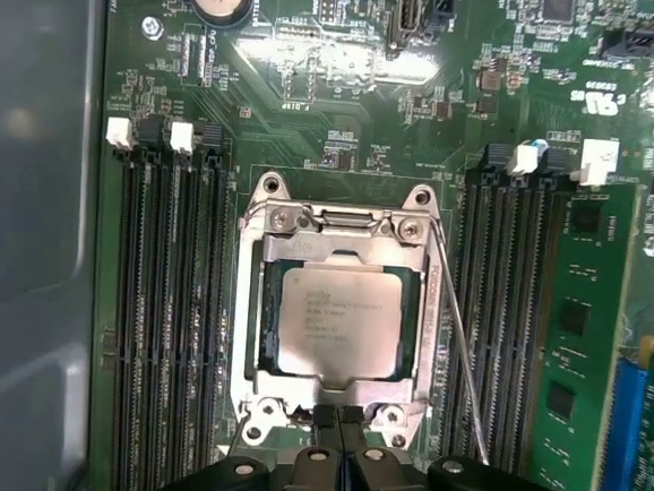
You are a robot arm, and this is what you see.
Checking: how far is the surface at (541, 379) from my camera right now?
approximately 16.9cm

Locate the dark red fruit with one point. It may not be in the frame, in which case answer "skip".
skip

Give the pixel coordinates of the motherboard. It may not be in the frame, in which case answer "skip".
(326, 102)

